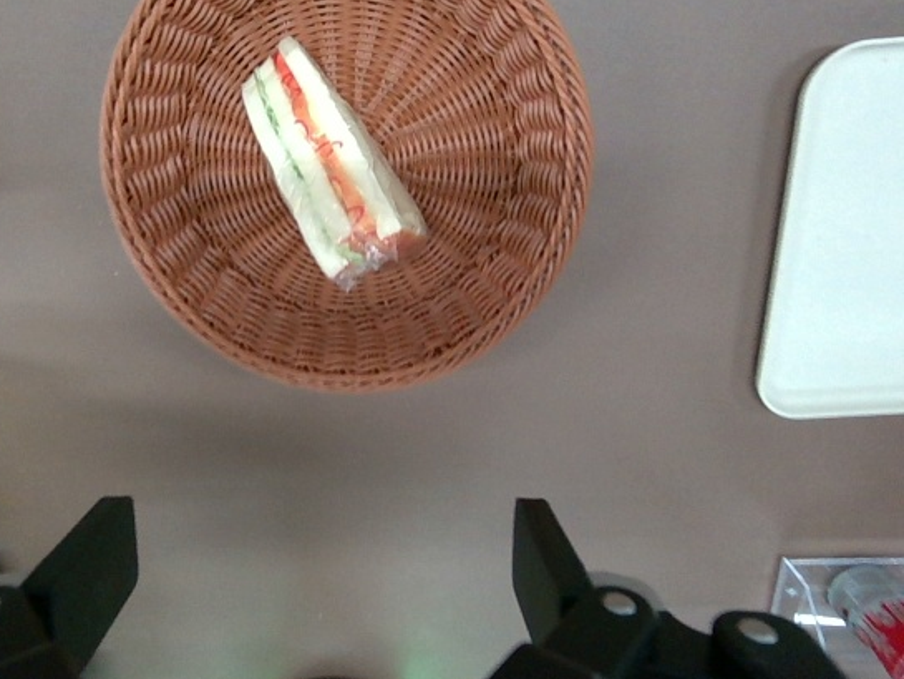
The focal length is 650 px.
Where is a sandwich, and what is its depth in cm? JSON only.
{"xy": [329, 166], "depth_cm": 33.8}
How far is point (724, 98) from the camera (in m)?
0.412
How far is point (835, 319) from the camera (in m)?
0.462
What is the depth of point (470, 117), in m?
0.406
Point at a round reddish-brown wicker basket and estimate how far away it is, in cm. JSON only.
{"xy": [174, 226], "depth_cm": 42.6}
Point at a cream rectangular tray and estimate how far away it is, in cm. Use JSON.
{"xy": [838, 226], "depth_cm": 43.8}
